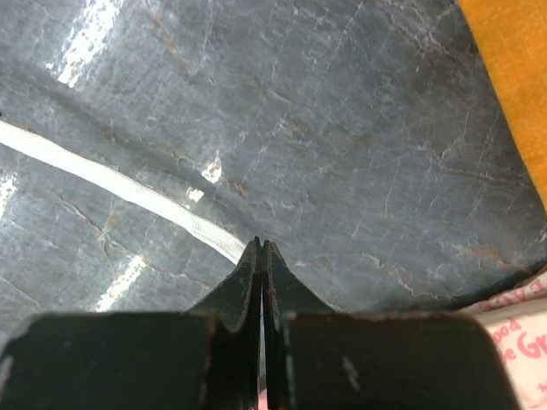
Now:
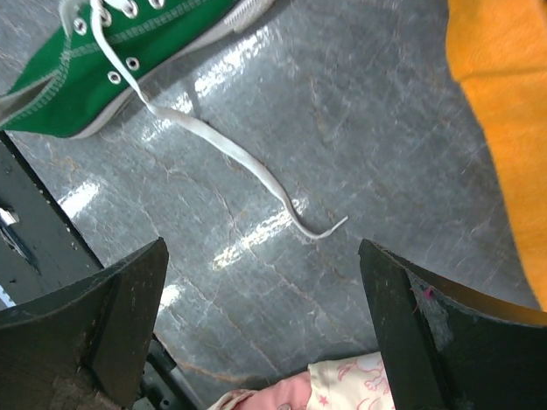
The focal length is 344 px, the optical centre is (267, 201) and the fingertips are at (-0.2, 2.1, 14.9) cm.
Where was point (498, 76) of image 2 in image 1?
out of view
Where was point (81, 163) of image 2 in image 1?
out of view
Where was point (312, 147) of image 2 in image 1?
[175, 90]
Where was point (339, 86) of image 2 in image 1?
out of view
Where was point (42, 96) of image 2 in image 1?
out of view
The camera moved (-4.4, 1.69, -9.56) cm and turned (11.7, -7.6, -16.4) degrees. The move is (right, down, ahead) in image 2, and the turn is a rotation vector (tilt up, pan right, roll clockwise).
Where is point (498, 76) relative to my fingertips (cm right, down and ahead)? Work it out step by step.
Match in image 1: out of view, so can't triangulate
Depth ≈ 17.8 cm
Right of the camera ≈ 12.2 cm
Down from the camera ≈ -6.6 cm
From the fingertips = (right, down, depth) − fingertips = (12.2, -6.6, 17.8) − (-0.2, 2.1, 14.9) = (12.4, -8.7, 2.9) cm
Would closing now pinch that exact spot? no
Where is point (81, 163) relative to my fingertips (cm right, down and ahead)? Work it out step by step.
Match in image 1: out of view, so can't triangulate
Depth ≈ 30.8 cm
Right of the camera ≈ -16.8 cm
Down from the camera ≈ -3.5 cm
From the fingertips = (right, down, depth) − fingertips = (-16.8, -3.5, 30.8) − (-0.2, 2.1, 14.9) = (-16.6, -5.6, 15.9) cm
Would closing now pinch that exact spot? no
